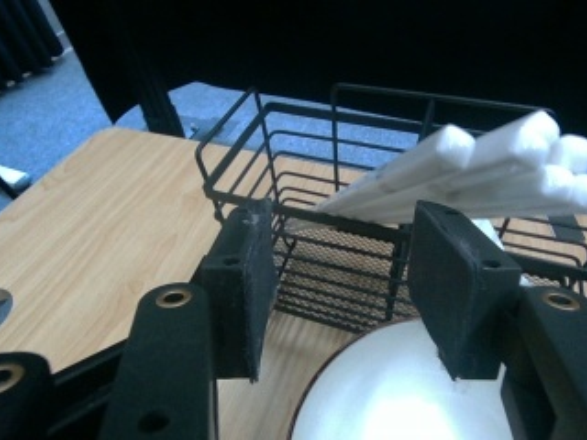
(1) the spot at pixel (417, 330) further from lens than the spot at pixel (465, 371)
A. Yes B. No
Solution: A
(2) what's the real distance the spot at pixel (417, 330) to the spot at pixel (488, 418)
A. 3.6 inches B. 1.7 inches
Solution: B
(3) The spot at pixel (389, 33) or the spot at pixel (101, 215), farther from camera?
A. the spot at pixel (101, 215) B. the spot at pixel (389, 33)
Solution: B
(4) Tell me the depth offset from the spot at pixel (171, 215) to the spot at pixel (19, 22).
A. 59.3 inches B. 29.0 inches C. 121.1 inches D. 14.2 inches
Solution: A
(5) Please tell me the depth of the spot at pixel (488, 418) as seen from the camera.
A. 0.7 inches B. 2.9 inches C. 6.1 inches D. 1.4 inches
Solution: C
